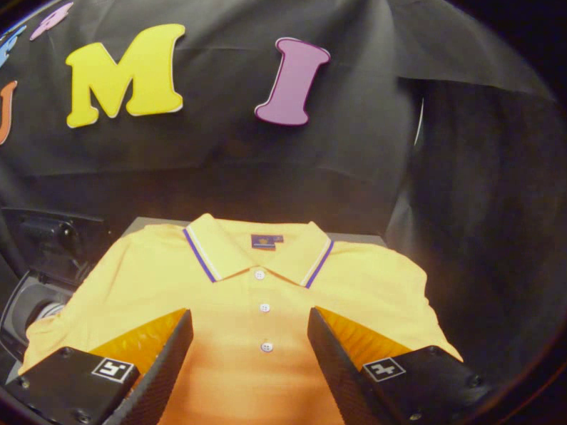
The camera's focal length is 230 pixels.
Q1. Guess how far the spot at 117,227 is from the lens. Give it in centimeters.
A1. 63.8

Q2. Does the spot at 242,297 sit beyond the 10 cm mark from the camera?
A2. Yes

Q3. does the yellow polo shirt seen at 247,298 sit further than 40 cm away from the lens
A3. No

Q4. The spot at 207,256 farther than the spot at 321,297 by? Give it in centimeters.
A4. 3.4

